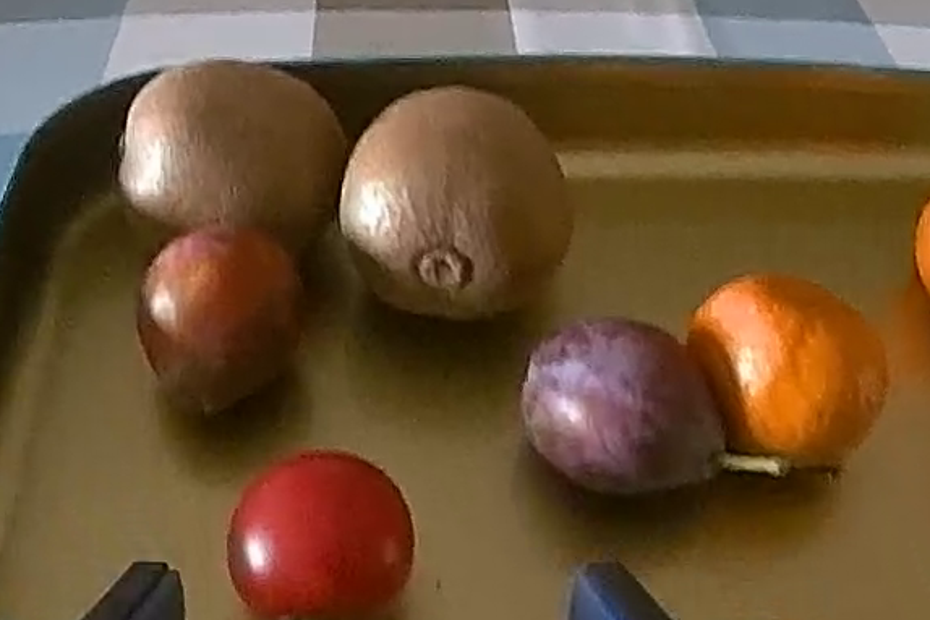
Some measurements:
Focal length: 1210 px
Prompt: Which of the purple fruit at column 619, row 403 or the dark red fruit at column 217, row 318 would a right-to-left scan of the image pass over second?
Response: the dark red fruit

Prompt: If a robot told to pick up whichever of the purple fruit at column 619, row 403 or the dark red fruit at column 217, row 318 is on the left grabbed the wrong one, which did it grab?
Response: the purple fruit

